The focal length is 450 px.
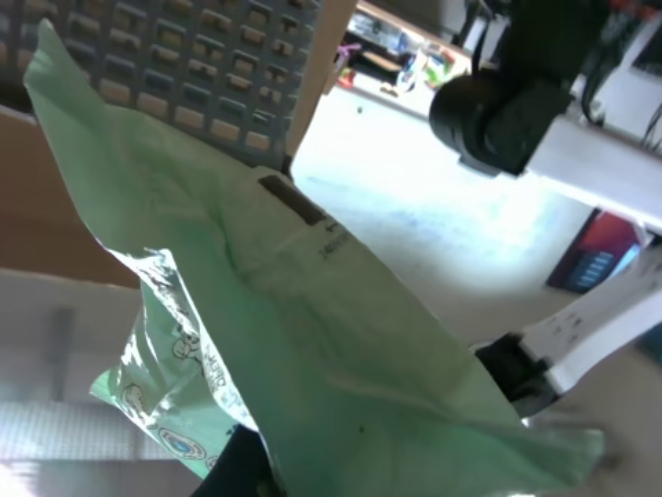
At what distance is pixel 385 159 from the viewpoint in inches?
102.57

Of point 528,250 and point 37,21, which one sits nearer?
point 37,21

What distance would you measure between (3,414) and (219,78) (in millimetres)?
2274

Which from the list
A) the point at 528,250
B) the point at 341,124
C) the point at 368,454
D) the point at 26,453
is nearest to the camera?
the point at 368,454

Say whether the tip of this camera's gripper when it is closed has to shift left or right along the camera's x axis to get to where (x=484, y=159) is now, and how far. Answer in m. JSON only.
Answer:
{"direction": "right", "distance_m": 0.117}

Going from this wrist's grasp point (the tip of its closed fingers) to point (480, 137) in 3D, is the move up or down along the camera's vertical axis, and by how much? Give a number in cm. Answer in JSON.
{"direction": "up", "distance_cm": 11.5}

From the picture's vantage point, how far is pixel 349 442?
0.068 meters

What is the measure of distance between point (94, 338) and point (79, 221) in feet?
5.109

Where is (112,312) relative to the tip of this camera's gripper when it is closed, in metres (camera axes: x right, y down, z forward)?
(-1.149, 0.303, 2.203)

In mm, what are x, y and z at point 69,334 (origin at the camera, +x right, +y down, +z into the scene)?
(-1331, 438, 2202)

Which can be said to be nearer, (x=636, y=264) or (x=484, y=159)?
(x=484, y=159)

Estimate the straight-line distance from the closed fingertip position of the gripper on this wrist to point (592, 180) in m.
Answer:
0.363

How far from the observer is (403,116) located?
8.237 feet

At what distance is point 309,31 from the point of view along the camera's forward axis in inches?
17.57

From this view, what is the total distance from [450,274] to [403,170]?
899 mm

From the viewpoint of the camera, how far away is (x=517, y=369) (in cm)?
49.9

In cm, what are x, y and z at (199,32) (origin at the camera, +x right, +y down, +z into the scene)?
(-12.5, -20.5, 41.6)

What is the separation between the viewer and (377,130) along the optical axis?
2505 millimetres

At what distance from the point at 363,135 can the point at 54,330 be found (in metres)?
1.926

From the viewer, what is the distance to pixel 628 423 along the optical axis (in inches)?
118.89

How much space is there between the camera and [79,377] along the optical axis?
6.828ft

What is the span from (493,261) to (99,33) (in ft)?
10.349

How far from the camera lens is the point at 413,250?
2.977 m

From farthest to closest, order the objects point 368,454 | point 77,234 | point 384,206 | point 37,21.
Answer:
point 384,206 → point 77,234 → point 37,21 → point 368,454

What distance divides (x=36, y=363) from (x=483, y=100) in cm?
245.7

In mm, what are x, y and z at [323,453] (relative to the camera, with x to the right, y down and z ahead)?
(-1, 31, 67)

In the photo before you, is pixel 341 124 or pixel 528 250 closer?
pixel 341 124
